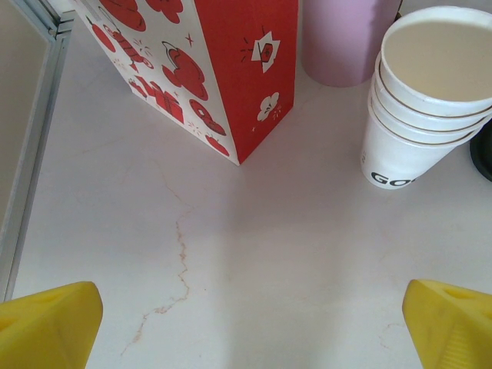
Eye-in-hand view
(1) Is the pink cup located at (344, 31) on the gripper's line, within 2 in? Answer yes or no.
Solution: no
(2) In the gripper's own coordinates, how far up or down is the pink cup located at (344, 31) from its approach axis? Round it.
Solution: 8 cm up
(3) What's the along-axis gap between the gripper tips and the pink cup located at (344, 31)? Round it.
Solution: approximately 29 cm
